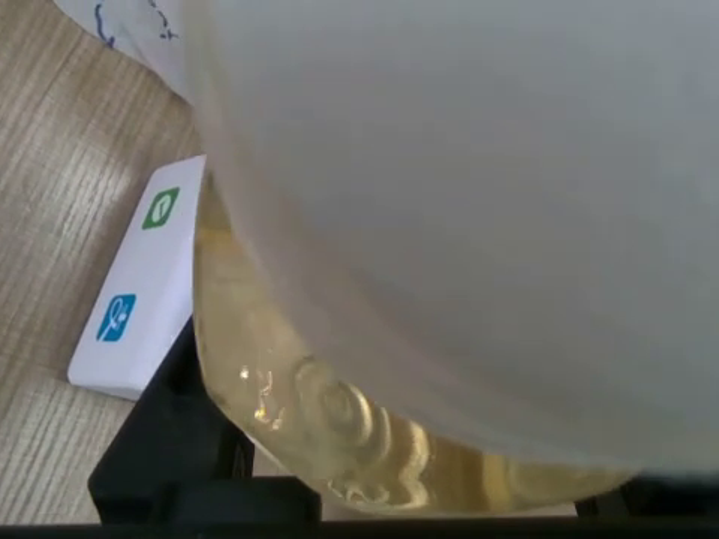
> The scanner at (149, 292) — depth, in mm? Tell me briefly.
Seen from the camera, the scanner at (149, 292) lies at a depth of 168 mm.
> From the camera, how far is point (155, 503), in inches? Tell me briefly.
The distance from the camera to point (155, 503) is 3 in.
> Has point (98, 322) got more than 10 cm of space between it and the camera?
yes
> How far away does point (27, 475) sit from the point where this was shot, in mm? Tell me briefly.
Along the camera's viewing axis, point (27, 475) is 168 mm out.
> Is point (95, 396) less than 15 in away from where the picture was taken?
yes
